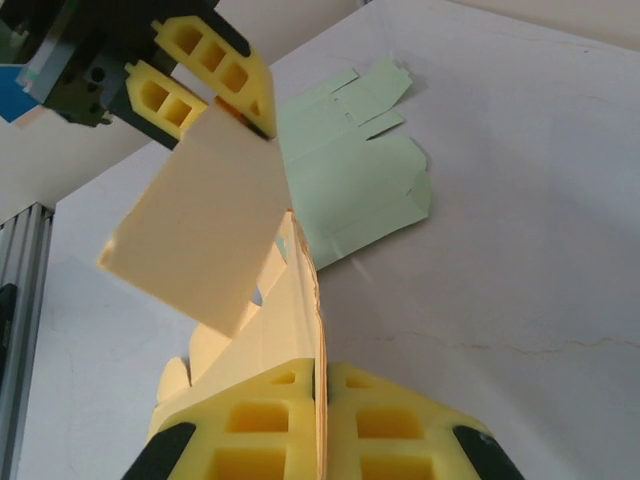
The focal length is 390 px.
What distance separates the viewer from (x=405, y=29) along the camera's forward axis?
572 mm

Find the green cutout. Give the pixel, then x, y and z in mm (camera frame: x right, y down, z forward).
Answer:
(351, 180), at (36, -63, 420)

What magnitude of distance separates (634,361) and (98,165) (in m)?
0.786

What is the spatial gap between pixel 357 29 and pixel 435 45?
171 millimetres

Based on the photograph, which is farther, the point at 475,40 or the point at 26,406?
the point at 475,40

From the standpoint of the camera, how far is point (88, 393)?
1.246 feet

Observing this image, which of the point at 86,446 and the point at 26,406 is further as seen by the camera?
the point at 26,406

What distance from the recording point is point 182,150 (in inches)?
5.56

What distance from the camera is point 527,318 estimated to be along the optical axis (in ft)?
0.874

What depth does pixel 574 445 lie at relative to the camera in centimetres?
21.7

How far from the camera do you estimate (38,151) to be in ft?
2.157

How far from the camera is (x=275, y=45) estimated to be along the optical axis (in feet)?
2.363

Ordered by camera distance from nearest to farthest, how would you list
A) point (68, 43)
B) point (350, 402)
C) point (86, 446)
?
point (350, 402) < point (68, 43) < point (86, 446)

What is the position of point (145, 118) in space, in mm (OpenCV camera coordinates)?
(-75, -53, 169)

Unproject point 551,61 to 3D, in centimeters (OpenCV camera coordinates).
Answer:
(24.6, -18.9, 41.1)

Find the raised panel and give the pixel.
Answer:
(200, 240)

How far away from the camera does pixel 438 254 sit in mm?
324

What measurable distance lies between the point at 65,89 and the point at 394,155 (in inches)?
12.37

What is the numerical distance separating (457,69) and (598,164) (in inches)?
8.49
